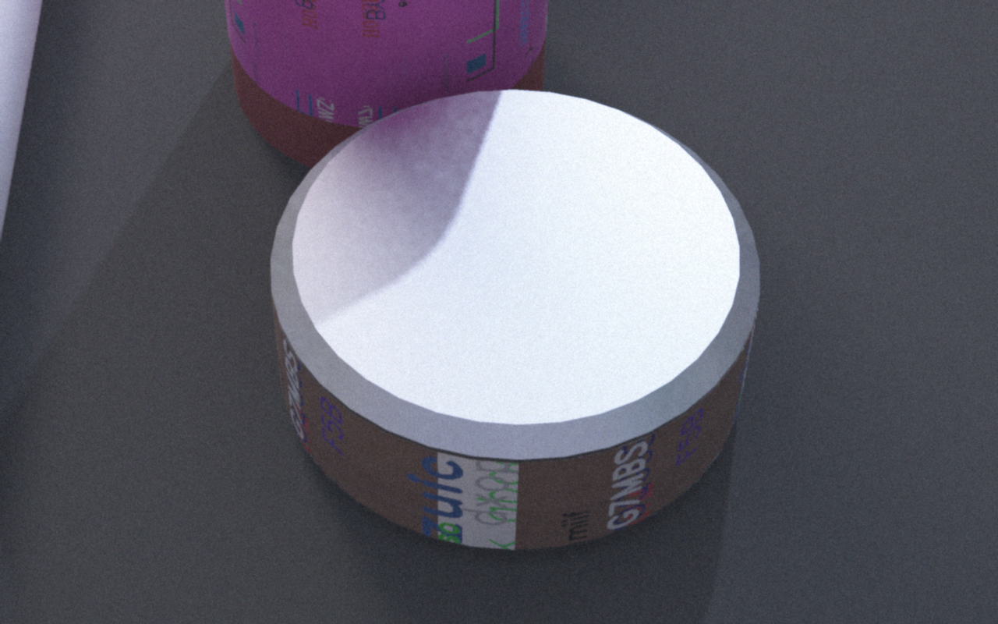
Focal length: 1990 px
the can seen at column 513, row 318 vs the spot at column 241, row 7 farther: the spot at column 241, row 7
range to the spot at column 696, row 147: 40.9 cm
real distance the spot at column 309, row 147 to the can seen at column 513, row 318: 8.4 cm
